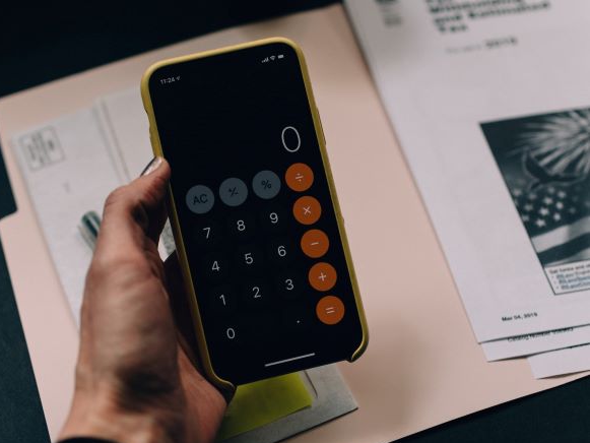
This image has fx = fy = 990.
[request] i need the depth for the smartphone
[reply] about 43.9 cm
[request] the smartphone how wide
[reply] about 7.2 cm
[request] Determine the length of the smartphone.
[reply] about 14.4 cm
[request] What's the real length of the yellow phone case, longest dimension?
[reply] about 14.9 cm
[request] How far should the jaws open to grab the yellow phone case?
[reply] about 7.1 cm
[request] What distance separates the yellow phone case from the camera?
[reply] about 43.3 cm
